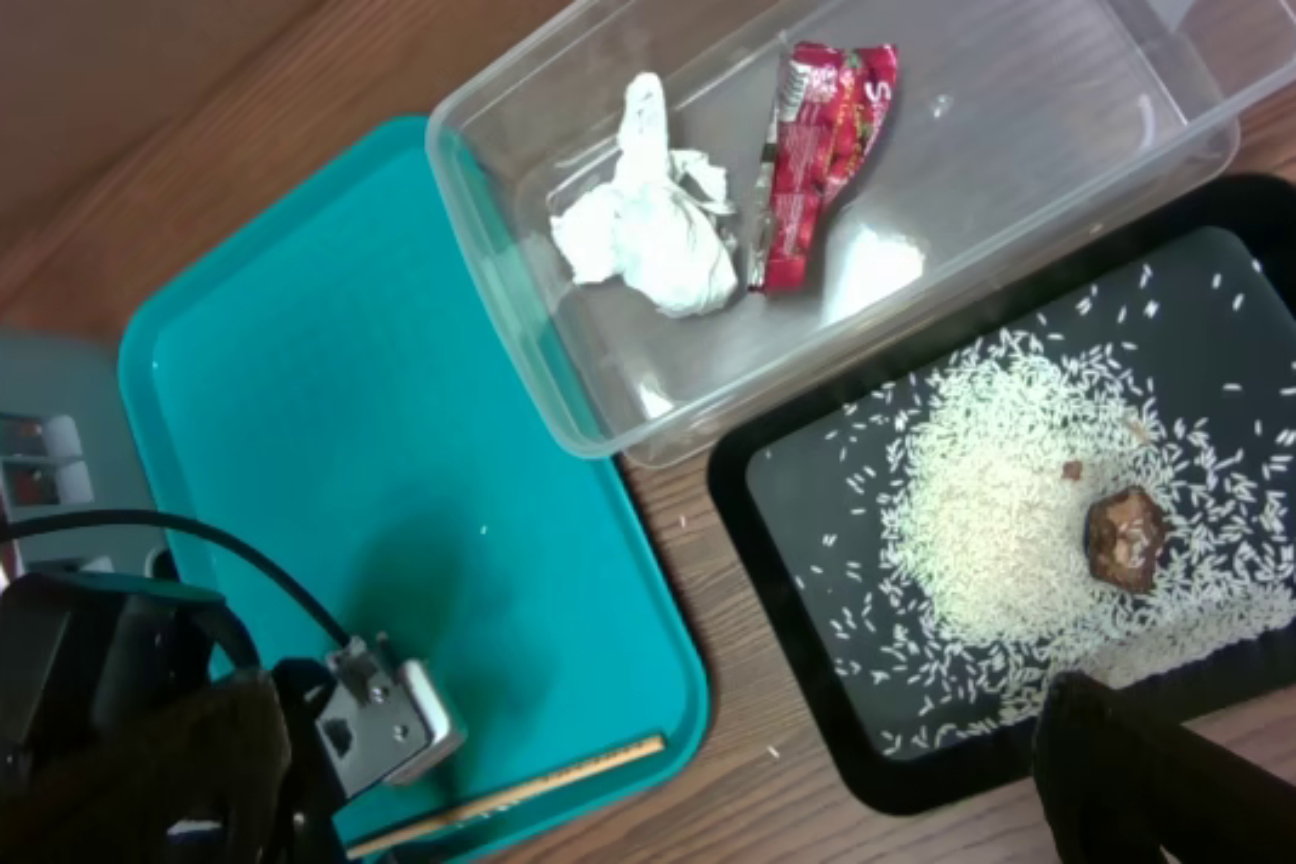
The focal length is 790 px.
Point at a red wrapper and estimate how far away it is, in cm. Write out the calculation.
Position in the image: (838, 83)
Opposite edges: (765, 155), (853, 175)
Apparent span = √((853 − 765)² + (175 − 155)²) = 90 px
True span ≈ 4.3 cm
Depth = focal length × true span / apparent span = 790 × 4.3 / 90 = 37.7 cm
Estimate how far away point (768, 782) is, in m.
0.396
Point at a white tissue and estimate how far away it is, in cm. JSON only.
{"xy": [639, 229], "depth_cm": 39.1}
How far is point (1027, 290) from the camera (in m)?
0.365
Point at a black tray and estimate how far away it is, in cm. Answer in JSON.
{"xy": [1258, 212], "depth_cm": 33.1}
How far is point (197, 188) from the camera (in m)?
0.548
